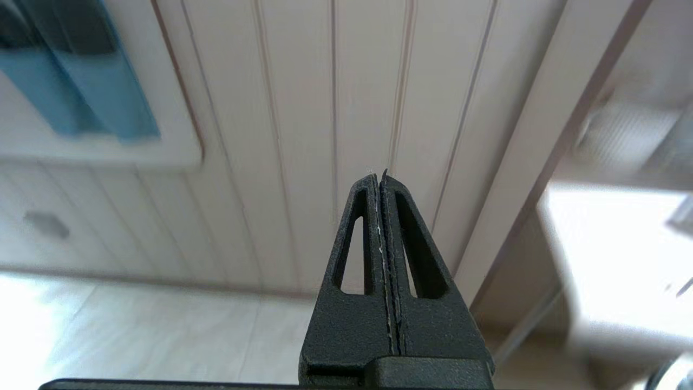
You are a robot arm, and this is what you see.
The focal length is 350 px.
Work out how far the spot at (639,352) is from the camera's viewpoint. 0.41 meters
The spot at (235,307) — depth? 1.14 meters
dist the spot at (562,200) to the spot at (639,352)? 0.20 meters
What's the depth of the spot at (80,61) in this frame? 0.58 meters
